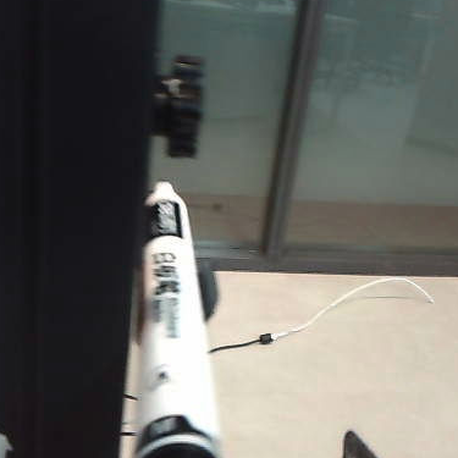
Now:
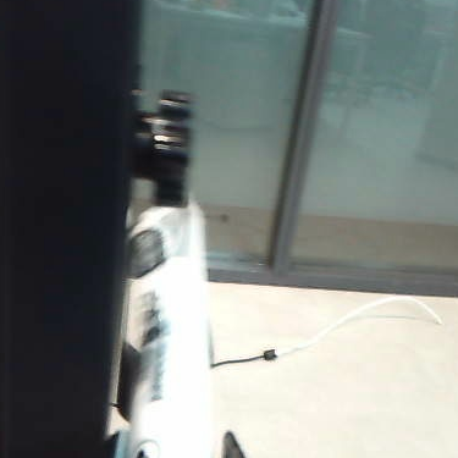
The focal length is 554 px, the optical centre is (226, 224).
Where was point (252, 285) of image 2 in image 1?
[248, 271]
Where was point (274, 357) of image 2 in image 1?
[270, 340]
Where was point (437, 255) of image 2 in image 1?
[428, 236]
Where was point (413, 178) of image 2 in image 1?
[403, 162]
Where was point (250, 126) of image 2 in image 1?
[242, 114]
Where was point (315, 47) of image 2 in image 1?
[304, 34]
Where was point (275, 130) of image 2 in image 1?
[266, 117]
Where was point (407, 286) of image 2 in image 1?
[399, 267]
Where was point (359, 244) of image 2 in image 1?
[352, 228]
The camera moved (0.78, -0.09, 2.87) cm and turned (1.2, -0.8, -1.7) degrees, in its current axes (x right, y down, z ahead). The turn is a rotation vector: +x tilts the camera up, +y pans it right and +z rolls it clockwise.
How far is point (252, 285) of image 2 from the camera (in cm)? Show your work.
In image 1: (248, 271)
Lens distortion: small
Without the rotation = (248, 271) rotated by (-1.2, 0.8, 1.7) degrees = (254, 283)
Disparity in x = 254 − 252 = 2 px, too small to triangulate
Estimated depth ≈ 195.8 cm
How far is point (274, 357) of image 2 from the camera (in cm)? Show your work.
In image 1: (270, 340)
Lens distortion: small
Without the rotation = (270, 340) rotated by (-1.2, 0.8, 1.7) degrees = (274, 354)
Disparity in y = 354 − 357 = -3 px, too small to triangulate
Estimated depth ≈ 158.9 cm
